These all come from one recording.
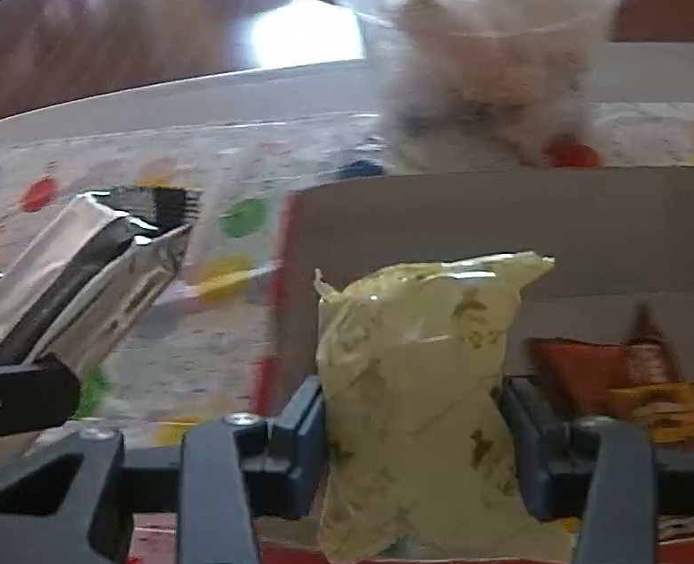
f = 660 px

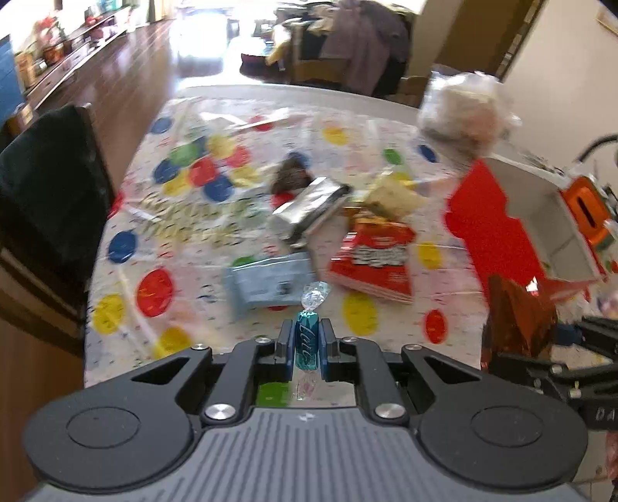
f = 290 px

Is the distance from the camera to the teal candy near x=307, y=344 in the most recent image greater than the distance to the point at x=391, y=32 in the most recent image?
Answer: No.
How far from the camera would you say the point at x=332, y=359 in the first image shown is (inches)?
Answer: That's 5.2 in.
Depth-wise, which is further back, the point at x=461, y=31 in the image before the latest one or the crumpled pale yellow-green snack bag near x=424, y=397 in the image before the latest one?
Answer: The point at x=461, y=31 in the image before the latest one, by depth.
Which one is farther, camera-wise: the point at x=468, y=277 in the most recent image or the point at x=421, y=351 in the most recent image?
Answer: The point at x=468, y=277 in the most recent image, it's more distant.
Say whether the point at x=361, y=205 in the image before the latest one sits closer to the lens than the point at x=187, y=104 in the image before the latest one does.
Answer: Yes.
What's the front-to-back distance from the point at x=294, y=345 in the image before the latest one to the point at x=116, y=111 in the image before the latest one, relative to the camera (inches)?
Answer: The point at x=116, y=111 in the image before the latest one sits 13.3 in further back.
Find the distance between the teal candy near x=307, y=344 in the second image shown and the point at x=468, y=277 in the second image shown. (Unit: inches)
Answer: It's about 13.0 in.
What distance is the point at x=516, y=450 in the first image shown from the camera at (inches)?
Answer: Approximately 4.3 in.
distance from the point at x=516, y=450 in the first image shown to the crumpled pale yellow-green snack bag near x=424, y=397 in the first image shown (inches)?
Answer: My estimate is 0.9 in.
